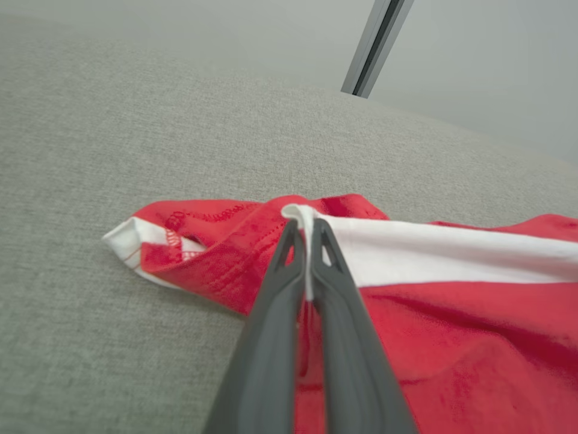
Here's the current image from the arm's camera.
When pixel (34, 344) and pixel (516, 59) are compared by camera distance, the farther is pixel (516, 59).
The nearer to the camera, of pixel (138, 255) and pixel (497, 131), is pixel (138, 255).
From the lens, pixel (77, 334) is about 0.114 m away.
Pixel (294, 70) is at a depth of 0.616 m.
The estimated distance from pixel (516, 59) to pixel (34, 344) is 0.862 m.
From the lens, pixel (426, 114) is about 0.691 m away.
